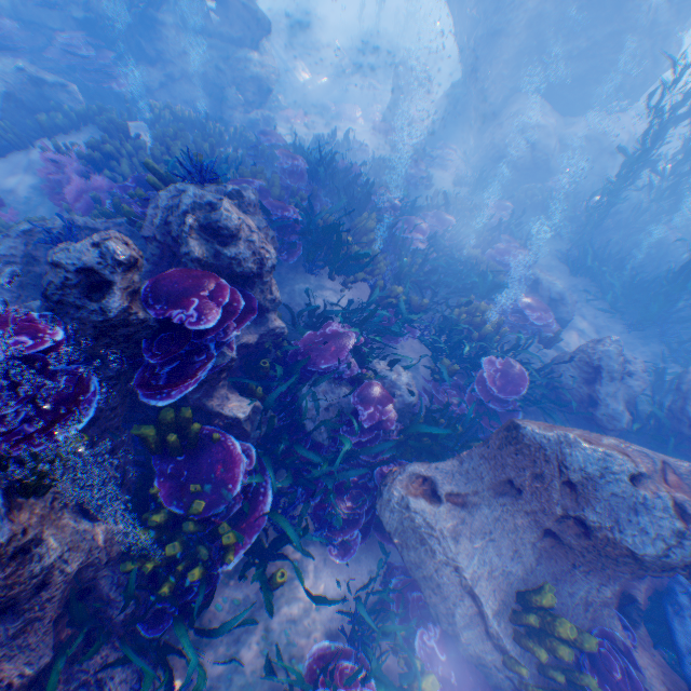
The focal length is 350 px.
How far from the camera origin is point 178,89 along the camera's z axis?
42.2 ft

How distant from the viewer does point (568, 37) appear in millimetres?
13617

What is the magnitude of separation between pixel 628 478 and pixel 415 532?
2570 millimetres

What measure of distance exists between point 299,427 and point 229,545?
2.07 meters

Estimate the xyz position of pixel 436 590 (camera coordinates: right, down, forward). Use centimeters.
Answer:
(118, 315, 445)

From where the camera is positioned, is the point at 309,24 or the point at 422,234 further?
the point at 309,24

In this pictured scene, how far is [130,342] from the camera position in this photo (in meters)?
3.44

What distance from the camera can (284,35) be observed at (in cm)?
2650

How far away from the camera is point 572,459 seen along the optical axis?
399cm

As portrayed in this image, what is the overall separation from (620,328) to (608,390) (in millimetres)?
4566

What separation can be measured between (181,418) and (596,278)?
12577 millimetres

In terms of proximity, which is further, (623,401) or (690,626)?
(623,401)

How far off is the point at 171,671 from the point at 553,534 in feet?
14.5

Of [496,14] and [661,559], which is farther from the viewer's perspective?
[496,14]

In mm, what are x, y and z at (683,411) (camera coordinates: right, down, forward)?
(6789, 1332, 6930)

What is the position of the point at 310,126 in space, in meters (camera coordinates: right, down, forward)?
(-1.92, -11.95, 18.89)

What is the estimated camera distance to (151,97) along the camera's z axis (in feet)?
40.9

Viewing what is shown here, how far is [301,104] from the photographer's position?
2247 cm

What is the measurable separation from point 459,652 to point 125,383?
5.14m

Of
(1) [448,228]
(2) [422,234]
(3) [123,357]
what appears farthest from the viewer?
(1) [448,228]

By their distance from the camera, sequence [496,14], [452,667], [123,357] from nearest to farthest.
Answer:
[123,357] → [452,667] → [496,14]

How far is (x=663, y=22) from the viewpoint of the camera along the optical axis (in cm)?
1244

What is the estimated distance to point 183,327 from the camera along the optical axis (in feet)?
11.8
